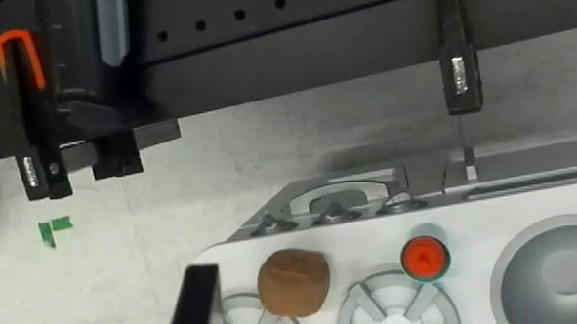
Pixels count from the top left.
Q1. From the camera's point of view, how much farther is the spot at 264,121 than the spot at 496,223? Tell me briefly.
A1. Around 50.9 cm, I think.

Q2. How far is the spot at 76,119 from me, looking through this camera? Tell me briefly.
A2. Looks like 44.3 cm.

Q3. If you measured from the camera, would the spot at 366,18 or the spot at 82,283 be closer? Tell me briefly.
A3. The spot at 366,18 is closer to the camera.

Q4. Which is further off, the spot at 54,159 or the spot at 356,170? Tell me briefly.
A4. I think the spot at 356,170.

